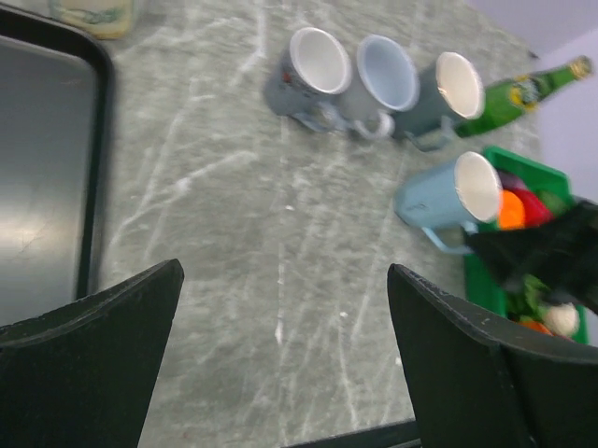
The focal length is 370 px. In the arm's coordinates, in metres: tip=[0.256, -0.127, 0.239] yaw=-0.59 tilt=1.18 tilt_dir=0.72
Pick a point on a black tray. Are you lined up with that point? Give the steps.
Black tray: at (57, 72)
Spot straight below the gripper: (164, 289)
Gap right in the picture: about -0.110 m
Gap up in the picture: about 0.185 m
Picture right, in the arm's axes = (cos(yaw), sin(yaw)) = (cos(-0.59), sin(-0.59)) = (0.831, -0.556)
Picture up, in the arm's axes = (-sin(yaw), cos(yaw)) = (0.556, 0.831)
Move = gap right * picture right + gap up * picture up = -0.110 * (0.831, -0.556) + 0.185 * (0.556, 0.831) = (0.011, 0.215) m
Target = tip + move = (0.256, -0.127) + (0.011, 0.215) = (0.267, 0.088) m
Length of the move = sqrt(0.011^2 + 0.215^2) = 0.215 m
Lined up (within 0.02 m)? 0.215 >= 0.02, so no
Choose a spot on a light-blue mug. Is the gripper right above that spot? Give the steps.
Light-blue mug: at (455, 193)
Spot straight below the gripper: (164, 289)
Gap right in the picture: about 0.279 m
Gap up in the picture: about 0.112 m
Picture right, in the arm's axes = (cos(yaw), sin(yaw)) = (cos(-0.59), sin(-0.59)) = (0.831, -0.556)
Picture up, in the arm's axes = (-sin(yaw), cos(yaw)) = (0.556, 0.831)
Move = gap right * picture right + gap up * picture up = 0.279 * (0.831, -0.556) + 0.112 * (0.556, 0.831) = (0.294, -0.062) m
Target = tip + move = (0.256, -0.127) + (0.294, -0.062) = (0.550, -0.189) m
Length of the move = sqrt(0.294^2 + (-0.062)^2) = 0.300 m
Lined up (within 0.02 m)? 0.300 >= 0.02, so no
